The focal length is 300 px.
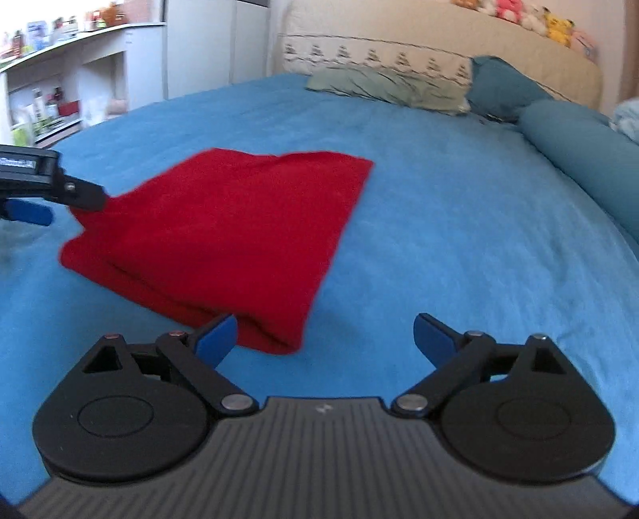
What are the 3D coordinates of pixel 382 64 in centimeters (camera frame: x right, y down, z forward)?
(27.6, -97.0, 117.8)

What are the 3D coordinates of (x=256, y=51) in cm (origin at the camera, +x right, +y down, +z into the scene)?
(-37.8, -116.2, 127.7)

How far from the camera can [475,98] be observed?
1092mm

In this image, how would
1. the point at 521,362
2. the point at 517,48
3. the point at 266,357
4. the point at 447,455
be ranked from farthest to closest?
the point at 517,48, the point at 266,357, the point at 521,362, the point at 447,455

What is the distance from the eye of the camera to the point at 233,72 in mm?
1173

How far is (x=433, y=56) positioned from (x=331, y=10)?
0.59m

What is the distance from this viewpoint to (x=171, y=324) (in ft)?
0.63

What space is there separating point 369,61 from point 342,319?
1.43m

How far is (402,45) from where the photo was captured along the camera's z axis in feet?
3.65

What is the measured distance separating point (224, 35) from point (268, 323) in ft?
4.71

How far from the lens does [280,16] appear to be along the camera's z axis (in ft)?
4.07

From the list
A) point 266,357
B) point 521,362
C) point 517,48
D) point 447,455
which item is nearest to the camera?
point 447,455

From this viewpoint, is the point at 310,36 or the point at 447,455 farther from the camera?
the point at 310,36

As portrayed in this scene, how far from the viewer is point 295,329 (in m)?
0.19

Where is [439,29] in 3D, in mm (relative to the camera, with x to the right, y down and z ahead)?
(558, -1149, 1025)

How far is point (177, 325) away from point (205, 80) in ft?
4.10

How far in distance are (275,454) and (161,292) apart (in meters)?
0.20

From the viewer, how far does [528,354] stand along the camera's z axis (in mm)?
72

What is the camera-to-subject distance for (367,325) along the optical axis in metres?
0.21

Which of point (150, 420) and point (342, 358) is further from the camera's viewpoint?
point (342, 358)

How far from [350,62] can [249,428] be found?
61.44 inches

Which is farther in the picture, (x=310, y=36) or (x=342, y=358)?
(x=310, y=36)

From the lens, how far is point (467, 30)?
98.4cm
